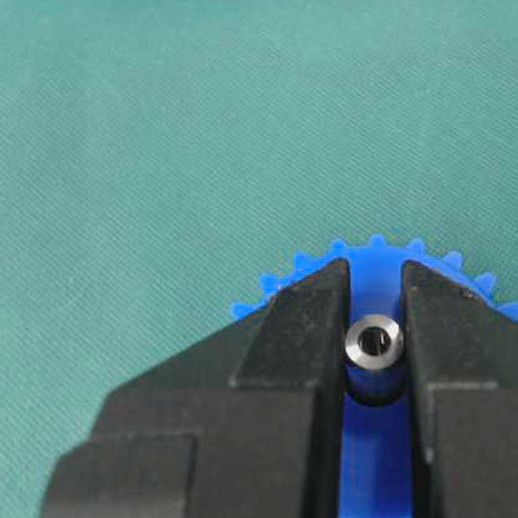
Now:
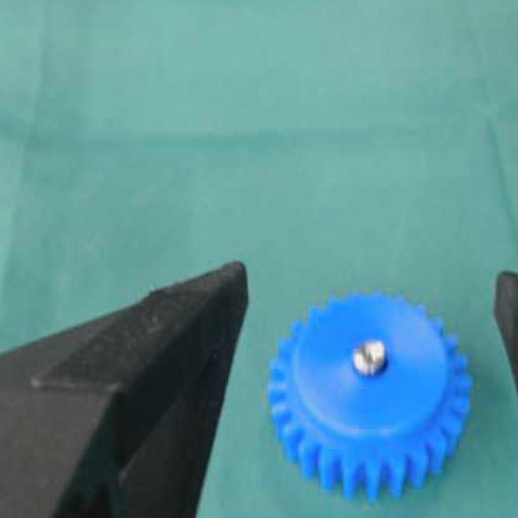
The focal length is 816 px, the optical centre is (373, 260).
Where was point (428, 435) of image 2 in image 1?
hidden
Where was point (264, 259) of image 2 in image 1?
[203, 181]
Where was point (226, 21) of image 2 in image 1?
out of view
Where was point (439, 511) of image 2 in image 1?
out of view
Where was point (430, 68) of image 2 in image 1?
out of view
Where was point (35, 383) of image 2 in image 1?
on the gripper
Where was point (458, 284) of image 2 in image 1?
out of view
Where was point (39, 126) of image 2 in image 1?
out of view
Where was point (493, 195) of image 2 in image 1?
out of view
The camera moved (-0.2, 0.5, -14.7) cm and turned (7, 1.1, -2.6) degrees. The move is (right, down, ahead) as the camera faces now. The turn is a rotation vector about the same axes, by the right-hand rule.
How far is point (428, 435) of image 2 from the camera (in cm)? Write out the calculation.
Match in image 1: hidden, so can't triangulate
Estimated depth: about 30.5 cm
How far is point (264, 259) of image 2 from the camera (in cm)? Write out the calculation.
Match in image 1: (203, 181)
Lens distortion: small
Without the rotation = (203, 181) rotated by (-7, -1.1, 2.6) degrees = (189, 273)
Parallax in x = 189 - 264 = -75 px
Pixels from centre = 189 - 373 = -184 px
Depth = (focal length * move right - pixels from centre * move ahead) / parallax = (816 * (-0.2) - (-184) * (-14.7)) / (-75) = (-163.2 - 2704.8) / (-75) = -2868 / (-75) = 38.2 cm
